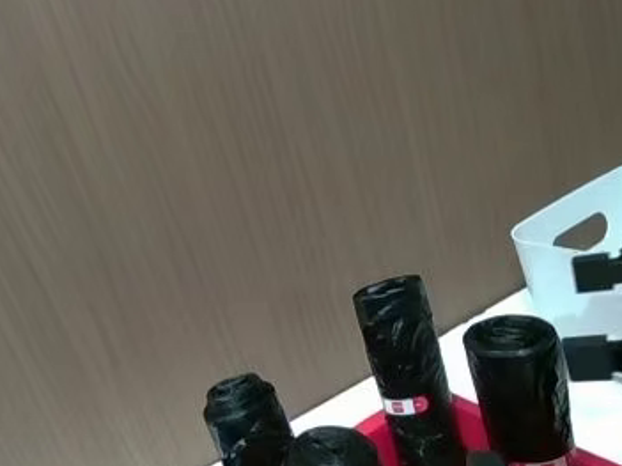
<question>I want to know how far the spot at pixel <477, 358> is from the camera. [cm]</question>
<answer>Estimated at 34.7 centimetres.</answer>
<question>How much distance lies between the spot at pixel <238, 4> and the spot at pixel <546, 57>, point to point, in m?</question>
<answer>Around 0.333 metres.</answer>
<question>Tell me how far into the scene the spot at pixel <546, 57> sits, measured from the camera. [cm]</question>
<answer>Roughly 71.2 centimetres.</answer>
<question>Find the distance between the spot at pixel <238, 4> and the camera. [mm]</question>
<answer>It's roughly 556 millimetres from the lens.</answer>
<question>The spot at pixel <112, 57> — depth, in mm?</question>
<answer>Somewhere near 516 millimetres.</answer>
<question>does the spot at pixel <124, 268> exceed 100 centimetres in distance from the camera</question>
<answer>No</answer>
